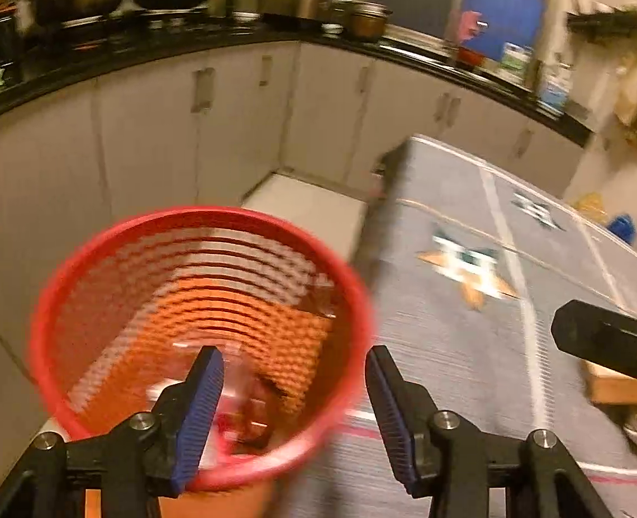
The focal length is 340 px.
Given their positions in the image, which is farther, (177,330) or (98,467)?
(177,330)

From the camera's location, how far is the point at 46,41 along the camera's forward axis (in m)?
0.542

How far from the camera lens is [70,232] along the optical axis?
59.4 cm

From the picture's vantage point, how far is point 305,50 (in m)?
1.386

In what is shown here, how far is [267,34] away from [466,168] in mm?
995

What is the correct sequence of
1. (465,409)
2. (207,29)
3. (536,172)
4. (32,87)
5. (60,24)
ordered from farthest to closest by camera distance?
1. (536,172)
2. (207,29)
3. (60,24)
4. (32,87)
5. (465,409)

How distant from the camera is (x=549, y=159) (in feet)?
4.271

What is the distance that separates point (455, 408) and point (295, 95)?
163.9 centimetres

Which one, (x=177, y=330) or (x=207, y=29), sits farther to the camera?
(x=207, y=29)

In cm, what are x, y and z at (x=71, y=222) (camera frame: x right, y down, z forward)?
(-52.1, -8.1, 58.9)

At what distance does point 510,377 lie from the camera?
203 mm

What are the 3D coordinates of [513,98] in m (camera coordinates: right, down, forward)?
(0.900, -0.730, 1.262)

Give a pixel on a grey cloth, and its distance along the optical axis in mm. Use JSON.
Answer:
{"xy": [465, 340], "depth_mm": 219}

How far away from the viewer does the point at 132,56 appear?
1.826ft

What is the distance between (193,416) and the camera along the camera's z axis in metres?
0.082

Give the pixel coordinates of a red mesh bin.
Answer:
[202, 340]

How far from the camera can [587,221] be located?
1.680ft

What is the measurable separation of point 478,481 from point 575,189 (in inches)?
67.64

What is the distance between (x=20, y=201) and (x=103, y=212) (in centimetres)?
25.0
